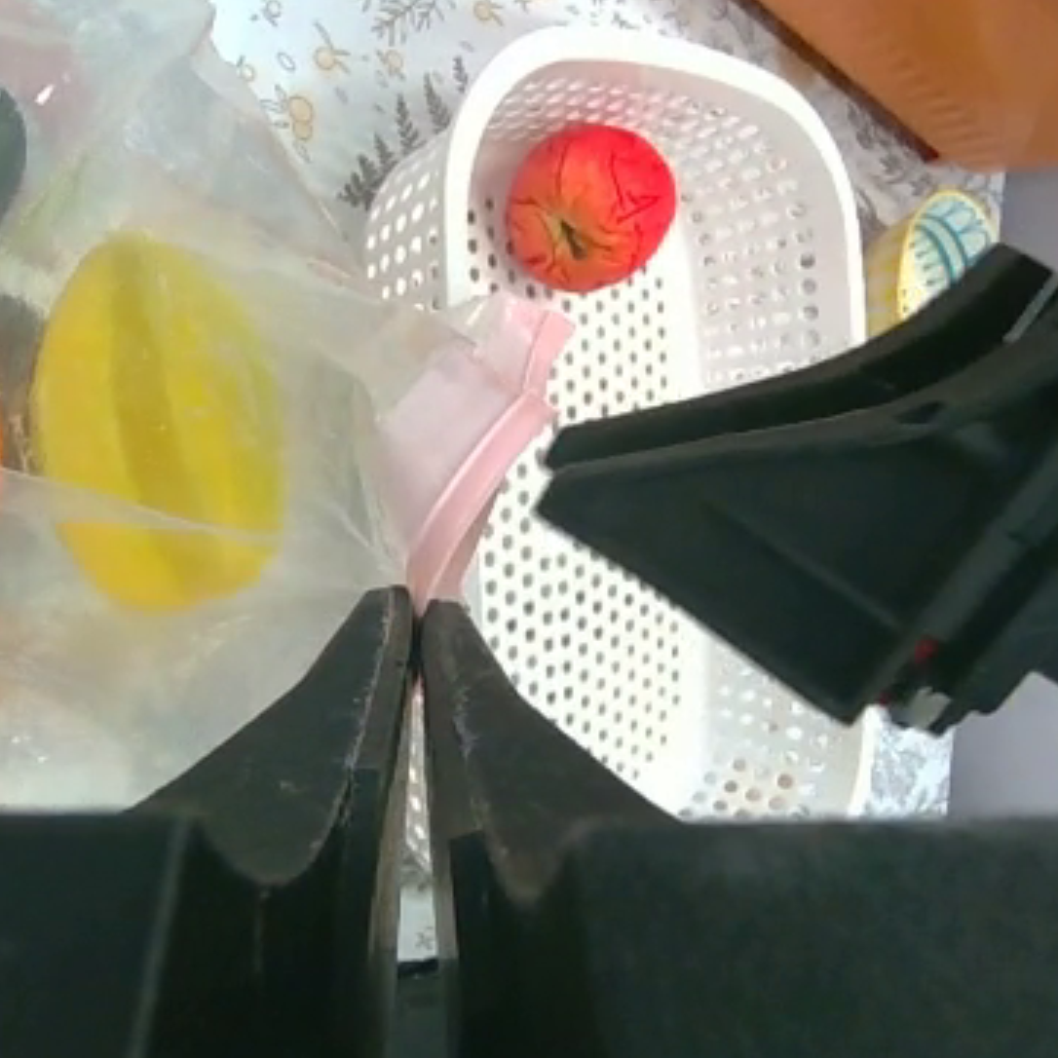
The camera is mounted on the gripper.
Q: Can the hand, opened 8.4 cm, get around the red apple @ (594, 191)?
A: yes
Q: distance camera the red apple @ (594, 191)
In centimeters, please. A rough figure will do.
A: about 44 cm
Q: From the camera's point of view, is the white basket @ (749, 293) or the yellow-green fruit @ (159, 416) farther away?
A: the white basket
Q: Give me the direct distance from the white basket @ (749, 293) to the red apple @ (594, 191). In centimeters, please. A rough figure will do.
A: about 13 cm
